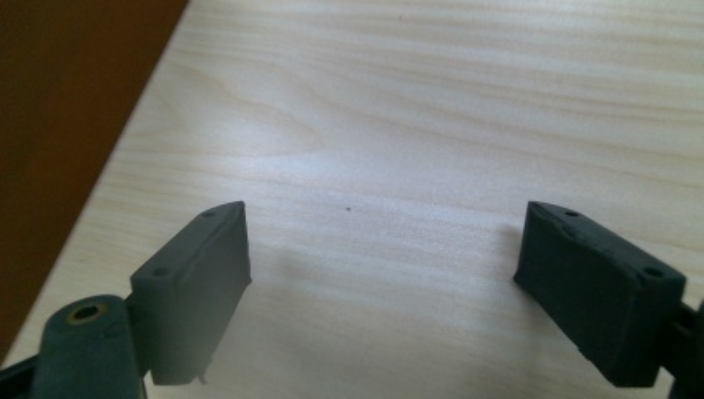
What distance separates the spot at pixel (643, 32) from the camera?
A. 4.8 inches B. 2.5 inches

A.

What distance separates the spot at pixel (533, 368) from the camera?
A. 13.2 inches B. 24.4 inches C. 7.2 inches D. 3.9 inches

D.

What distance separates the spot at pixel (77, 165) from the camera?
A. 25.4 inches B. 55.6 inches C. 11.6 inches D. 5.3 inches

D.

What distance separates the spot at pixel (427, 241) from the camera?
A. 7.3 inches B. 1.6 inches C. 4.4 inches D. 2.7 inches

C.

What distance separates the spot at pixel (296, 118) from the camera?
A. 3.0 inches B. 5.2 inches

B.

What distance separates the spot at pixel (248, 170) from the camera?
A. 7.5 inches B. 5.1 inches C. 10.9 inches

B.

